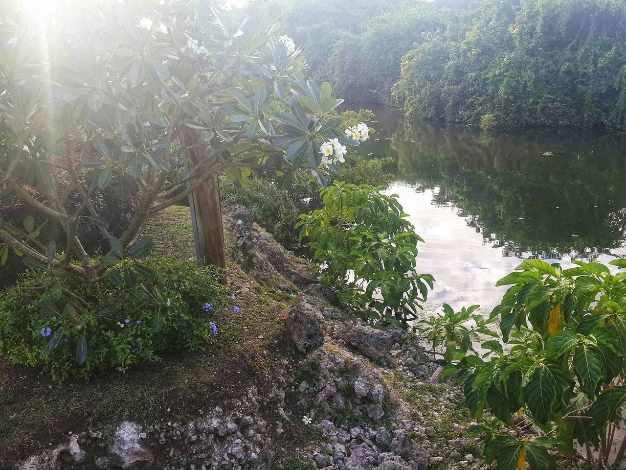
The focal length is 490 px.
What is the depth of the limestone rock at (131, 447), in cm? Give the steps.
Opposite edges: (127, 420), (127, 468)
True size ≈ 22.5 cm
Apparent size = 468 - 420 = 48 px
Depth = focal length · true size / apparent size = 490 · 22.5 / 48 = 229.7 cm
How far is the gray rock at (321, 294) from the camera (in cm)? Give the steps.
Opposite edges: (306, 287), (337, 300)
True size ≈ 34.4 cm
Apparent size = √((337 - 306)² + (300 - 287)²) = 34 px
Depth = focal length · true size / apparent size = 490 · 34.4 / 34 = 495.8 cm
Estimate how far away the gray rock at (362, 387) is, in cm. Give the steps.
Opposite edges: (360, 377), (360, 398)
True size ≈ 13.1 cm
Apparent size = 398 - 377 = 21 px
Depth = focal length · true size / apparent size = 490 · 13.1 / 21 = 305.7 cm
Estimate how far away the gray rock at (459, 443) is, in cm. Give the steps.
Opposite edges: (448, 443), (468, 443)
True size ≈ 11.9 cm
Apparent size = 468 - 448 = 20 px
Depth = focal length · true size / apparent size = 490 · 11.9 / 20 = 291.6 cm
